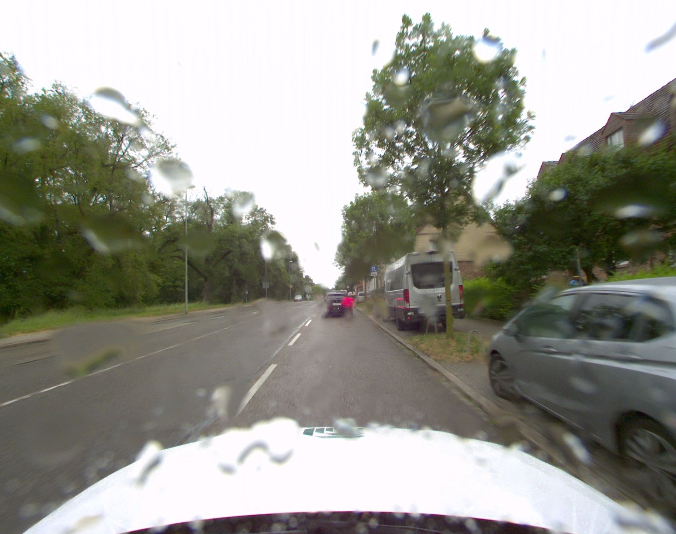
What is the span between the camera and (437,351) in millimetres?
8349

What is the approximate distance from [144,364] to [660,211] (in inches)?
537

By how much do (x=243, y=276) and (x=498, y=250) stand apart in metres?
55.1

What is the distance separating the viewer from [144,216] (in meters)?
26.4

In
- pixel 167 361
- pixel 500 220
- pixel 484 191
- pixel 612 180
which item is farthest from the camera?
pixel 500 220

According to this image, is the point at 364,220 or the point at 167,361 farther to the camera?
the point at 364,220

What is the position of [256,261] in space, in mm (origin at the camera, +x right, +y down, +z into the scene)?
(-15402, -837, 68030)

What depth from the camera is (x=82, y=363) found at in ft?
26.1

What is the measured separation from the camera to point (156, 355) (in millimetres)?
8810

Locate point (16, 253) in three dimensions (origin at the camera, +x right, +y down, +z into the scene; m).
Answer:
(-23.43, -0.95, 26.14)

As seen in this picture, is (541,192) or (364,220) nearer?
(541,192)

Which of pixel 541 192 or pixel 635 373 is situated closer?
pixel 635 373

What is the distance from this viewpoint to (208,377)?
6.30 metres

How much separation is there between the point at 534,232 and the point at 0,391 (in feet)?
45.6

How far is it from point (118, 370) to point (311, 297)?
14087 mm

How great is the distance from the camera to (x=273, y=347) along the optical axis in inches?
388

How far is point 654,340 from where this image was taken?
99.4 inches

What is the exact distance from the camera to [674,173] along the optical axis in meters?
10.7

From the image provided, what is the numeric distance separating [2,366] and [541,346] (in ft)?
35.8

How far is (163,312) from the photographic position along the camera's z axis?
2912 cm

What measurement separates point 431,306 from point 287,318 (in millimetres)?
10196

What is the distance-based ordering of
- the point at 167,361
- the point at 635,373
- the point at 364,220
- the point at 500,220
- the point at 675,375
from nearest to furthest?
the point at 675,375 < the point at 635,373 < the point at 167,361 < the point at 500,220 < the point at 364,220

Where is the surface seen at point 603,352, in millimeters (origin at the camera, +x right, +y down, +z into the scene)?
(2115, 680, 2971)
